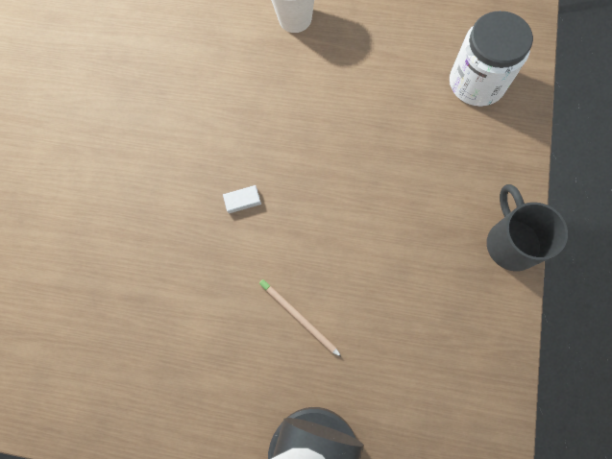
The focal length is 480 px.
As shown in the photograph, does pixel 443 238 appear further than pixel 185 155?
No

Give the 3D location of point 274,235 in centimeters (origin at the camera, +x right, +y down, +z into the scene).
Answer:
(-4.4, 0.9, 67.6)

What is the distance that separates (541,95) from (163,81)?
0.568m

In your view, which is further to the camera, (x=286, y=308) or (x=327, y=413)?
(x=286, y=308)

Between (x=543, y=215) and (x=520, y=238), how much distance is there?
0.053 m

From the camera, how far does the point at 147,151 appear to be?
0.718 metres

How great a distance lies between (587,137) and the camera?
1470mm

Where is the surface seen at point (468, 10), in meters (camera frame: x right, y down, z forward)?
(0.253, -0.343, 0.757)

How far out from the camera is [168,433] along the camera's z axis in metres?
0.615

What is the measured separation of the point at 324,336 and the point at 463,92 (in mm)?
396

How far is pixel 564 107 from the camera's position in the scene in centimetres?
150.0

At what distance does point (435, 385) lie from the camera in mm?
615

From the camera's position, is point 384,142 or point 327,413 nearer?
point 327,413

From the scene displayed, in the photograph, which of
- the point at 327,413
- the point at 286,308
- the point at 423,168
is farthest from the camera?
the point at 423,168

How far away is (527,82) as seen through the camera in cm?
72.0

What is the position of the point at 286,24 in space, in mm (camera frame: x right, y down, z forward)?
(-29, -314, 741)

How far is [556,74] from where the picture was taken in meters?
1.530

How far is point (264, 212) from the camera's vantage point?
0.685m

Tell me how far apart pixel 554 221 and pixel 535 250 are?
63 mm

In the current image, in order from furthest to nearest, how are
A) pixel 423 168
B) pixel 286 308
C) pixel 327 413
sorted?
pixel 423 168 → pixel 286 308 → pixel 327 413

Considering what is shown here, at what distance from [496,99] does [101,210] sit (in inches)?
23.25

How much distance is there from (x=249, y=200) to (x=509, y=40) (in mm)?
397

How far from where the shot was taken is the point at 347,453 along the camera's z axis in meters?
0.446
